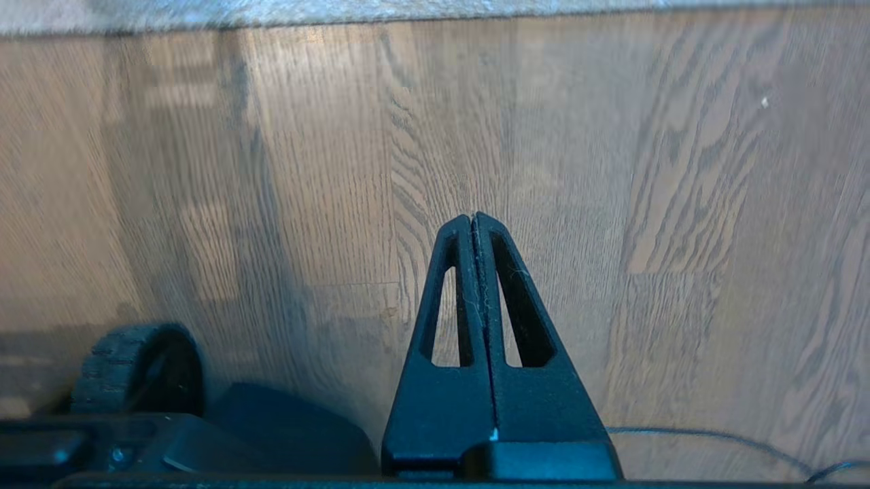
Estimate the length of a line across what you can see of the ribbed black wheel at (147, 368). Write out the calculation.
Real size ≈ 12.1 cm
Edges: (82, 367), (201, 369)
Size in the image = √((201 − 82)² + (369 − 367)²) = 119 px
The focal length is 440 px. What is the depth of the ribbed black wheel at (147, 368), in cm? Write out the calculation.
Distance from the camera = focal length × real size / size in the image = 440 × 12.1 / 119 = 44.7 cm
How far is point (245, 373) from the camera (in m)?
0.553
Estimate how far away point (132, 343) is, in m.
0.442
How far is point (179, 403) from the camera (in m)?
0.479
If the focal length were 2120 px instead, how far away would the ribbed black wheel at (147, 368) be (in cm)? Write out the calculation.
Distance from the camera = focal length × real size / size in the image = 2120 × 12.1 / 119 = 215.6 cm
